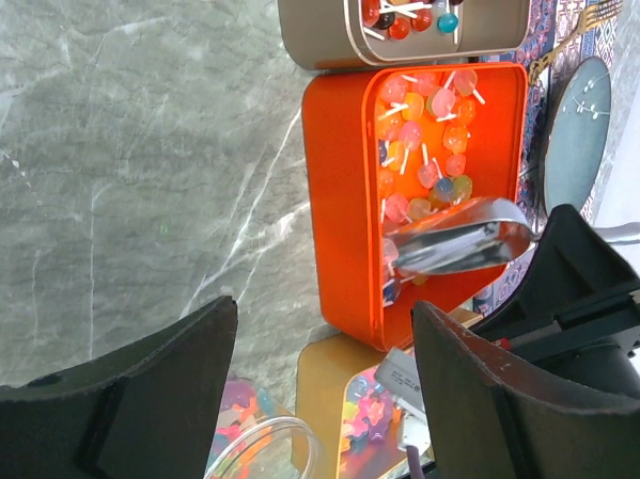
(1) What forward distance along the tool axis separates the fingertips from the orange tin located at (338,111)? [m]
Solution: About 0.134 m.
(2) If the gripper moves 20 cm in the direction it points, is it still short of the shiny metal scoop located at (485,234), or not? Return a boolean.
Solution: False
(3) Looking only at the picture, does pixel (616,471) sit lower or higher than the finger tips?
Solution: Pixel (616,471) is lower in the picture.
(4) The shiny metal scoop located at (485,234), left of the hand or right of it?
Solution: Confirmed: right.
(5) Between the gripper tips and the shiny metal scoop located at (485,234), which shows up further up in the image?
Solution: The shiny metal scoop located at (485,234) is further up in the image.
